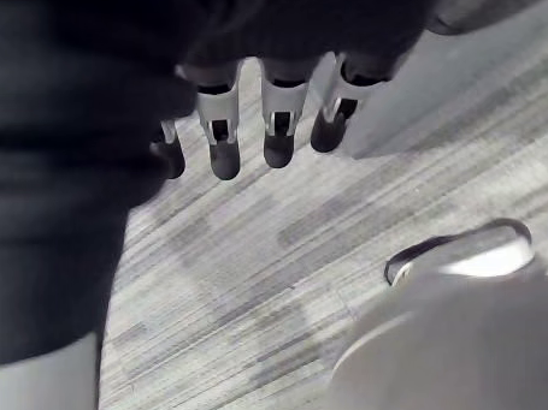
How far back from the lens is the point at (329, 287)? around 659 millimetres
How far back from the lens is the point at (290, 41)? around 91 millimetres
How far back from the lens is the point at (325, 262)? around 660 millimetres
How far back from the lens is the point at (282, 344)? around 673 millimetres
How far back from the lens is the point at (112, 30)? around 51 millimetres
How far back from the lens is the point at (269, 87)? around 149 millimetres
